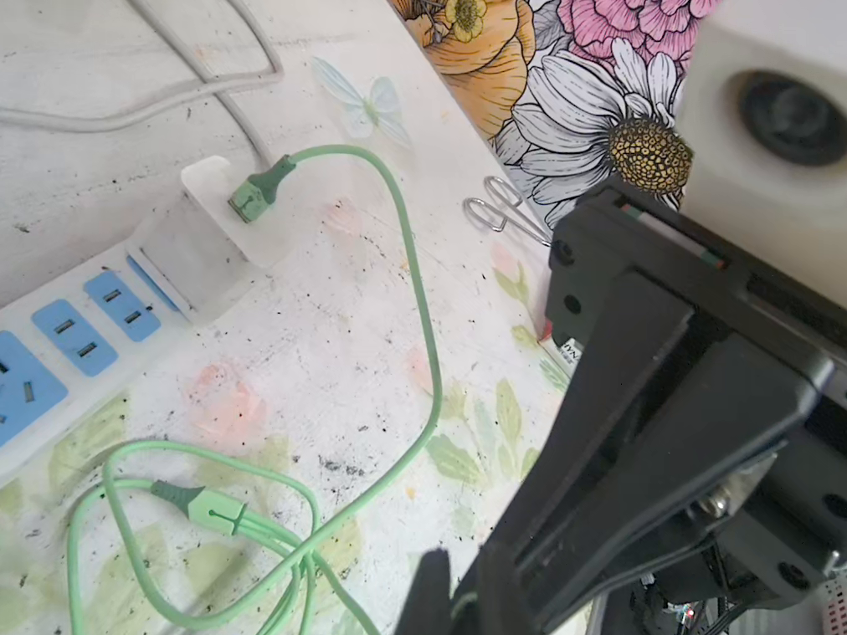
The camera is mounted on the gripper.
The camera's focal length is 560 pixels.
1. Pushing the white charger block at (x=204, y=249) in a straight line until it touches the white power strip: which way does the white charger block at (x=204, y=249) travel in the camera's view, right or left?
left
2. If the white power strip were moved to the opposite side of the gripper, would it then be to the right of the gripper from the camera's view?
yes
